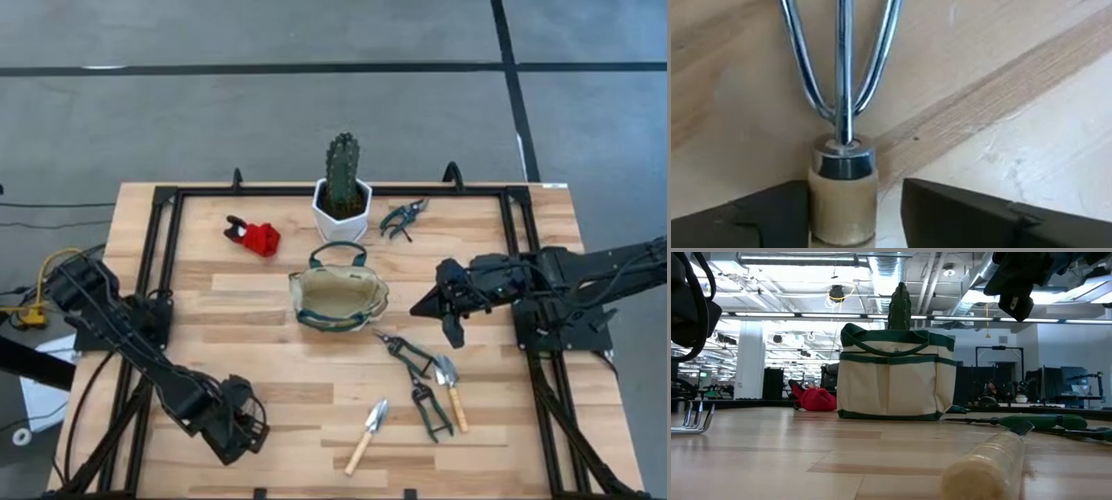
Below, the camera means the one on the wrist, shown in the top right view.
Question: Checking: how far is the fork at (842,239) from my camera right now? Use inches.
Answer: 4.1 inches

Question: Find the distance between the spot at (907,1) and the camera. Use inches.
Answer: 4.2 inches

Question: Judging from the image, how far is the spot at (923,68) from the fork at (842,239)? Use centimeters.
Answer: 5.0 centimeters

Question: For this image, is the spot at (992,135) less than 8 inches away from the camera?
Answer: yep

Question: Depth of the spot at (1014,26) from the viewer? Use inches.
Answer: 4.8 inches

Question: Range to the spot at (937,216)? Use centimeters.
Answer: 8.5 centimeters

